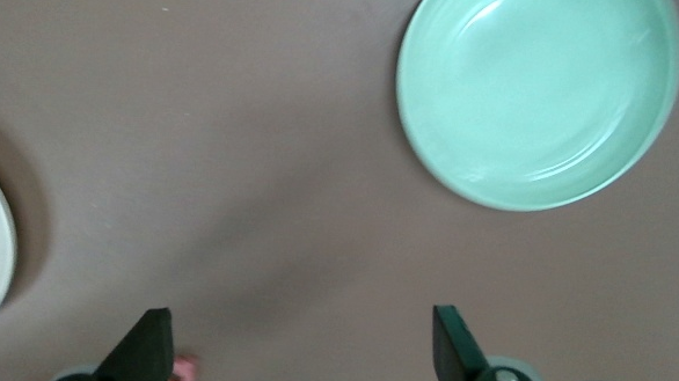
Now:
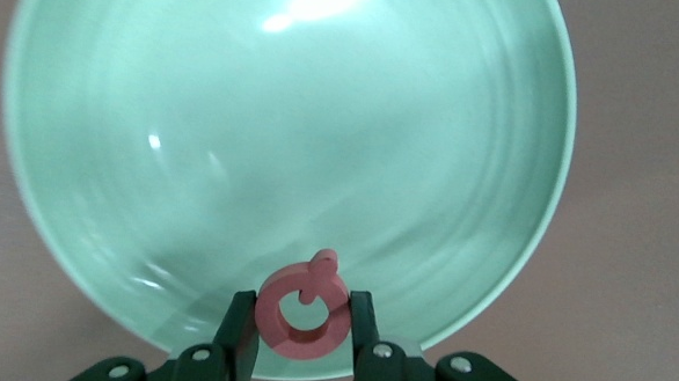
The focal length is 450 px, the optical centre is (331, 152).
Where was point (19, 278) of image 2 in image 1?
[371, 165]
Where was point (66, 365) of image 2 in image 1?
[391, 217]
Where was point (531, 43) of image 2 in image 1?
[653, 17]
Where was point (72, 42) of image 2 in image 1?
[422, 33]
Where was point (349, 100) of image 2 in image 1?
[553, 55]
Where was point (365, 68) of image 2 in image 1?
[562, 38]
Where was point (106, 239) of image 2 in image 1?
[431, 135]
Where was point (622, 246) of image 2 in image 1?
out of view
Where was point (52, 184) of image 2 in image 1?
[412, 104]
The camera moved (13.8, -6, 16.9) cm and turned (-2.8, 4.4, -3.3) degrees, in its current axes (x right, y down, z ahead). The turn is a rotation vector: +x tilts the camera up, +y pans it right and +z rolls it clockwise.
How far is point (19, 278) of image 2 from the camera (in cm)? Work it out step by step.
Same point in image 1: (371, 165)
Lens distortion: small
Corrected for the turn = (371, 165) rotated by (2.8, -4.4, 3.3) degrees = (336, 144)
Shift in x = 336 - 19 = 317 px
Pixels from centre = 336 - 331 = 5 px
Depth = (focal length · move right - pixels from centre · move ahead) / shift = (450 · 13.8 - 5 · 16.9) / 317 = (6210 - 84.5) / 317 = 6125.5 / 317 = 19.3 cm
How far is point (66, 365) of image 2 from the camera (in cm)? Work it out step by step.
Same point in image 1: (391, 217)
Lens distortion: small
Corrected for the turn = (391, 217) rotated by (2.8, -4.4, 3.3) degrees = (353, 197)
Shift in x = 353 - 66 = 287 px
Pixels from centre = 353 - 331 = 22 px
Depth = (focal length · move right - pixels from centre · move ahead) / shift = (450 · 13.8 - 22 · 16.9) / 287 = (6210 - 371.8) / 287 = 5838.2 / 287 = 20.3 cm
